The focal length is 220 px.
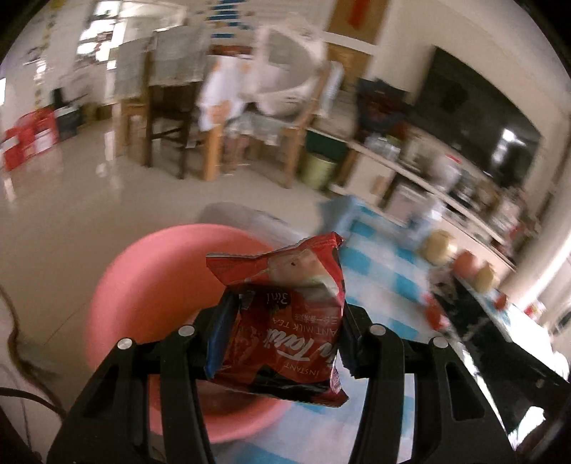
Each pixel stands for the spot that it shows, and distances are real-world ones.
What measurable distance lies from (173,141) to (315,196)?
1017 millimetres

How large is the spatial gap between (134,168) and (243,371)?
1617 millimetres

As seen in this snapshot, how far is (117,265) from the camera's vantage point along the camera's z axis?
0.553 ft

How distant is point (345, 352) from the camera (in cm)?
7.8

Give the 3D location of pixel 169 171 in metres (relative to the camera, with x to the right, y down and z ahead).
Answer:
(-0.752, -0.408, 1.281)

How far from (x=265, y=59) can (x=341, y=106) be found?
0.617 m

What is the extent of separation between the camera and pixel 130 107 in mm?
1064

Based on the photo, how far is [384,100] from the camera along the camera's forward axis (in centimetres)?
113.2

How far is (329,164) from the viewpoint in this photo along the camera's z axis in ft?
4.714

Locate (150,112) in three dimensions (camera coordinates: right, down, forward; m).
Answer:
(-0.822, -0.752, 1.030)

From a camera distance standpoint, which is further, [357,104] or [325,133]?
[325,133]

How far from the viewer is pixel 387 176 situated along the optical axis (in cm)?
125.7

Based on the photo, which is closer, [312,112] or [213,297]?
[213,297]

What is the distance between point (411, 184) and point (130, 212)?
170.1 centimetres

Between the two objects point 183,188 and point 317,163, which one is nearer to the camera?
point 183,188

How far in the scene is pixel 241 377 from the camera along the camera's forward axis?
8.0 cm

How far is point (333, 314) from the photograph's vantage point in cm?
8.6

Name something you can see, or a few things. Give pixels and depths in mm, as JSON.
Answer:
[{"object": "pink bin", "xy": [150, 286], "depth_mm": 219}, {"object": "red instant milk tea packet", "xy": [286, 314], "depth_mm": 93}]
